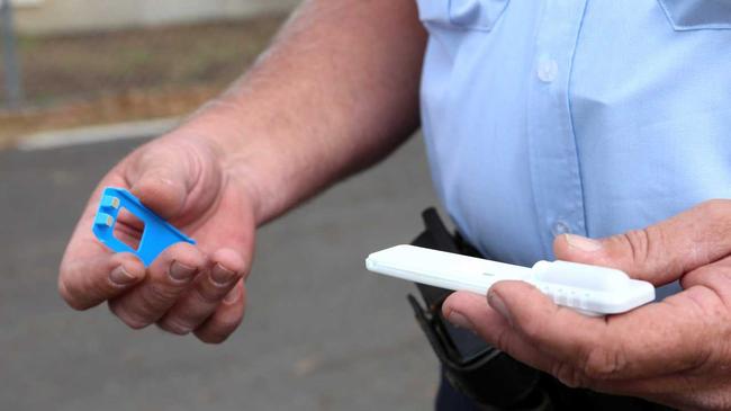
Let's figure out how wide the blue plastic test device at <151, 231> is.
Close to 2.7 cm.
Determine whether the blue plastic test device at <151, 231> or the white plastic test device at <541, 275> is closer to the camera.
Pretty sure it's the white plastic test device.
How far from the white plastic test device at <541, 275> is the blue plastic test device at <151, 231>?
25.7 cm
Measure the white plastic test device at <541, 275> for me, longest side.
12.4 cm.
